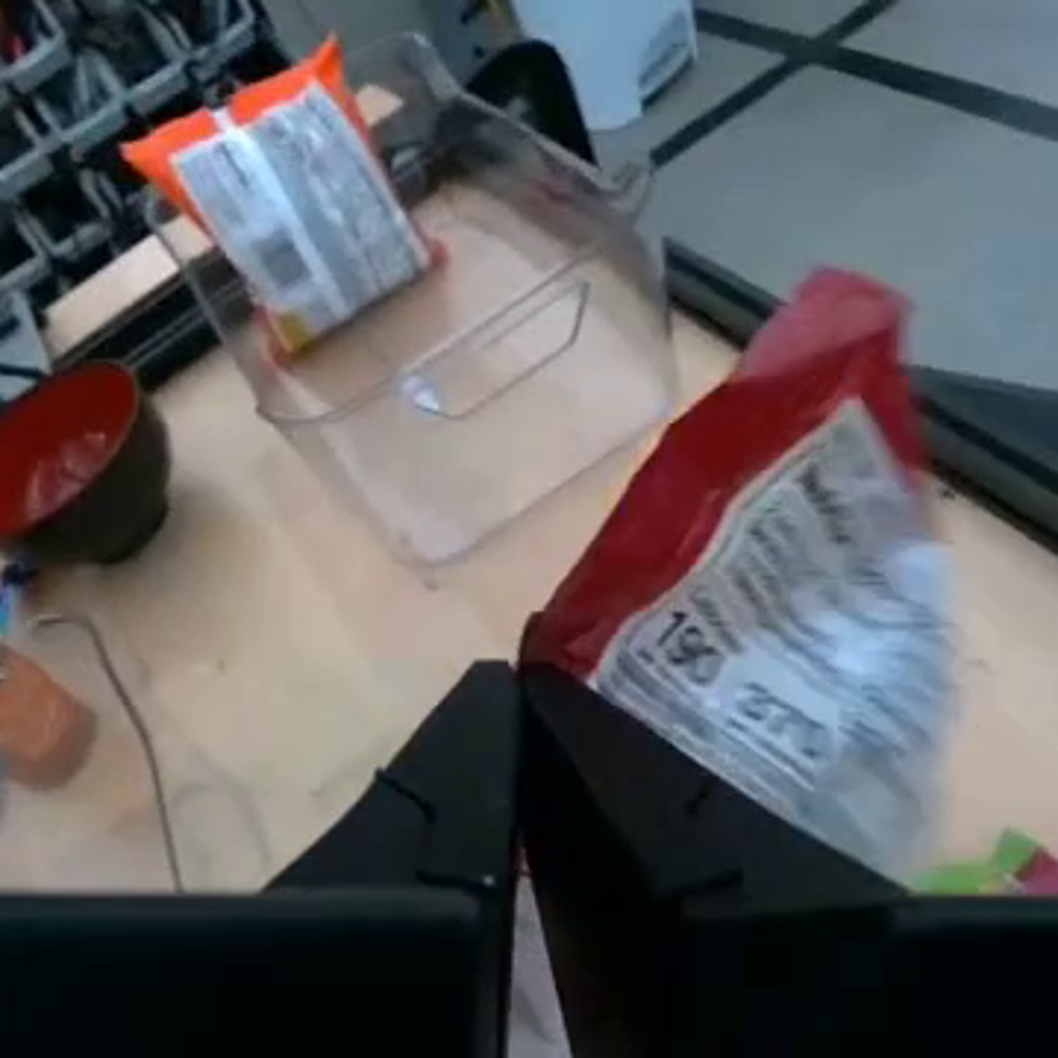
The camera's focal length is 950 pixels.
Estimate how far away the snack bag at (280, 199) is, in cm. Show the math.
Actual size ≈ 12.1 cm
Edges: (230, 101), (343, 320)
Apparent size = √((343 − 230)² + (320 − 101)²) = 246 px
Distance from the camera = focal length × actual size ÷ apparent size = 950 × 12.1 ÷ 246 = 46.7 cm
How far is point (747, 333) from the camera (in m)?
0.398
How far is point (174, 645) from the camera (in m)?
0.441
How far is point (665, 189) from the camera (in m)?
1.888
